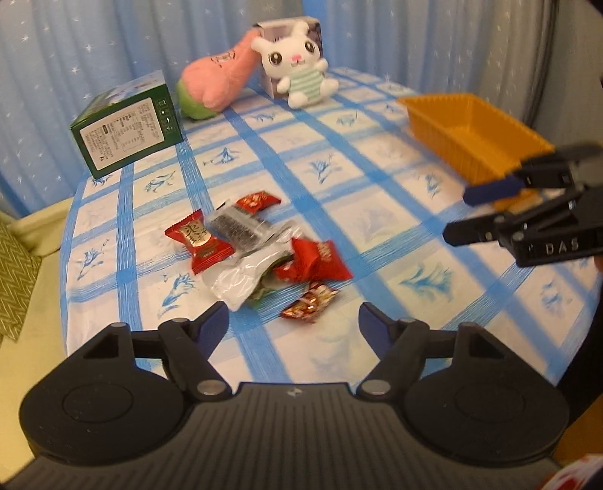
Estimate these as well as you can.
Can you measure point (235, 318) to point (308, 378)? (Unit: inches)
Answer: 3.5
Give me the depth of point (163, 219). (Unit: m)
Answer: 0.354
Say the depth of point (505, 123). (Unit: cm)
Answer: 38.5
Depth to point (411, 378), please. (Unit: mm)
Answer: 64
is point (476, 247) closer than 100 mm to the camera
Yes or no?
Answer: No
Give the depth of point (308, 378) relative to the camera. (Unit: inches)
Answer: 8.3
